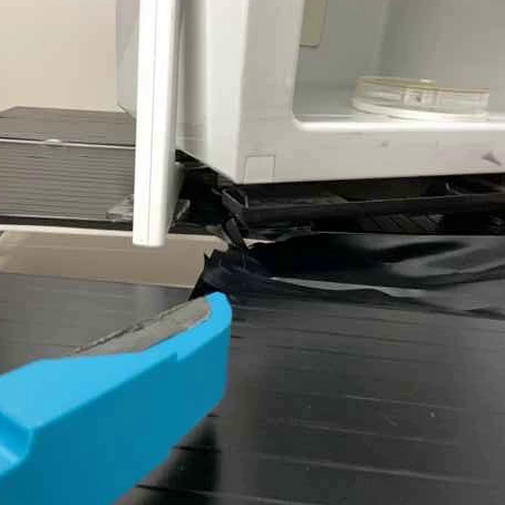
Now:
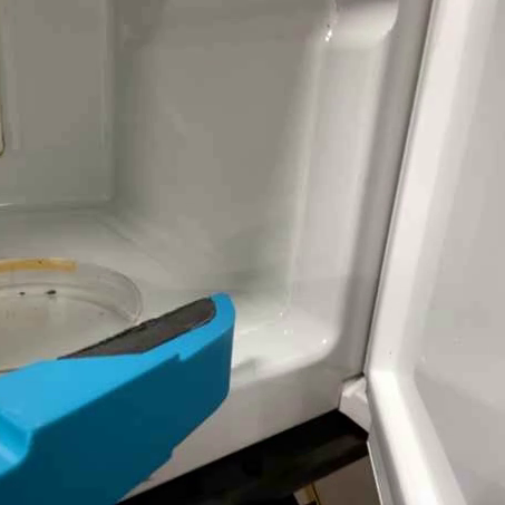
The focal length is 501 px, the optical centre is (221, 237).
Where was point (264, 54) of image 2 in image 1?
out of view
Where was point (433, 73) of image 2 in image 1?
out of view
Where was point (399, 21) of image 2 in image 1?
out of view
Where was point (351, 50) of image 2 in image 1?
out of view
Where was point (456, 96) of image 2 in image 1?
out of view
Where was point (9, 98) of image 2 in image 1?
[325, 5]
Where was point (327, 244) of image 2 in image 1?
out of view
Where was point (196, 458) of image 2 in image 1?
[502, 162]
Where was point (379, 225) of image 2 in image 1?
out of view
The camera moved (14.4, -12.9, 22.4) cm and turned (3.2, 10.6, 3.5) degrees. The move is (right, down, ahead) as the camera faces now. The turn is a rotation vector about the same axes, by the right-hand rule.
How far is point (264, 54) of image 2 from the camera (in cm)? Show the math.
In image 1: out of view, so can't triangulate
Depth ≈ 24.2 cm
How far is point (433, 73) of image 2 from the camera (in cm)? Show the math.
In image 1: out of view, so can't triangulate
Depth ≈ 16.4 cm
